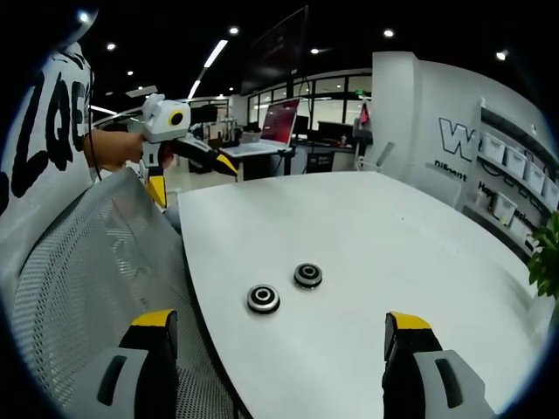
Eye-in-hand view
(1) Q: distance between the spot at pixel 329,210 and the spot at pixel 307,146, in centimetres? Just the number.
Solution: 192
(2) Estimate the extra distance from the camera to the spot at pixel 307,146 compared with the spot at pixel 329,210. Use centimetres. Just the number.
Solution: 166
(3) I'd like the distance from the camera to the spot at pixel 255,101. Use centimetres. Just the number.
Solution: 473
(4) please estimate depth for the spot at pixel 306,134
Use centimetres. Just the number.
Solution: 272
(5) Measured from the camera, is the spot at pixel 347,142 farther than the spot at pixel 253,341?
Solution: Yes.
(6) Judge whether the spot at pixel 347,133 lies more than 590 cm away from the camera.
Solution: No.
(7) Length of the straight line joining the spot at pixel 306,134 and the spot at pixel 347,142, in centimetres? Just the number.
Solution: 67
(8) Kindly provide the distance between the spot at pixel 253,341 and the spot at pixel 255,101. Use centimetres. Just the number.
Solution: 601
